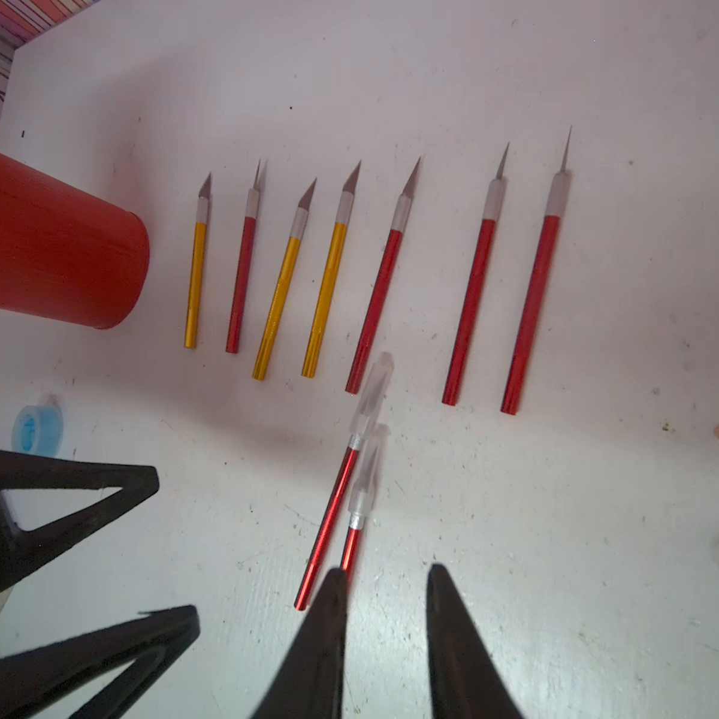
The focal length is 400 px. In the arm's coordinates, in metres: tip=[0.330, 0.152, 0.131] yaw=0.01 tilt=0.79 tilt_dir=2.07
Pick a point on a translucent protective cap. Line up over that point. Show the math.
Translucent protective cap: at (374, 390)
Going straight down, the gripper lands at: (493, 517)
Offset right in the image ≈ -0.064 m
Offset up in the image ≈ 0.062 m
Image right, in the arm's axes = (cos(yaw), sin(yaw)) = (cos(0.01), sin(0.01)) = (1.000, 0.010)
Image up, in the arm's axes = (-sin(yaw), cos(yaw)) = (-0.010, 1.000)
Move = offset right * image right + offset up * image up = -0.064 * (1.000, 0.010) + 0.062 * (-0.010, 1.000) = (-0.065, 0.061) m
Target = tip + move = (0.330, 0.152) + (-0.065, 0.061) = (0.265, 0.213) m
Length of the move = sqrt((-0.065)^2 + 0.061^2) = 0.089 m
Already lined up (within 0.02 m)? 0.089 >= 0.02, so no
